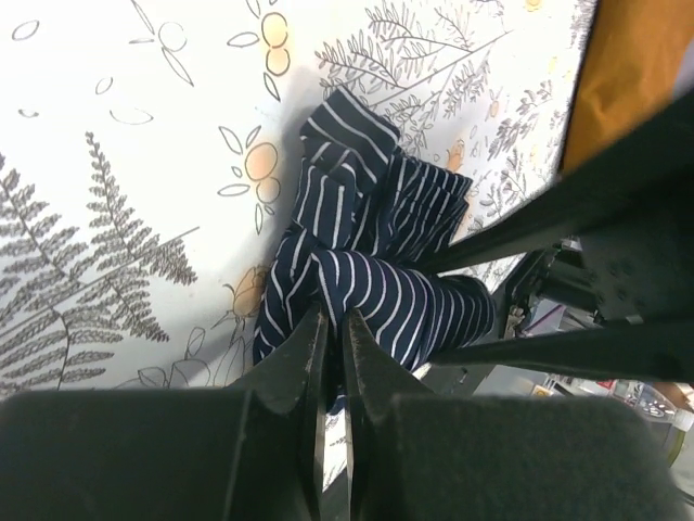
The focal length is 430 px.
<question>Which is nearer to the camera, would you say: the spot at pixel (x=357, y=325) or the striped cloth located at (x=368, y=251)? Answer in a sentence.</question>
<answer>Between the spot at pixel (x=357, y=325) and the striped cloth located at (x=368, y=251), the one closer to the camera is the spot at pixel (x=357, y=325).</answer>
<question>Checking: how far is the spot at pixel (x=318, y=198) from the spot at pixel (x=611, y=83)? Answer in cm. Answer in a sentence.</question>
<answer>distance from the spot at pixel (x=318, y=198) to the spot at pixel (x=611, y=83) is roughly 33.1 centimeters</answer>
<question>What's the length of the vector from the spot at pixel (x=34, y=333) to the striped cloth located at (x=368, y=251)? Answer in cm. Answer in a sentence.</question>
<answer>The direct distance between the spot at pixel (x=34, y=333) and the striped cloth located at (x=368, y=251) works out to 10.3 centimeters.</answer>
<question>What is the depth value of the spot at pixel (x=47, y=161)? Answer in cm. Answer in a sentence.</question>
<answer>The spot at pixel (x=47, y=161) lies at roughly 8.8 centimeters from the camera.</answer>
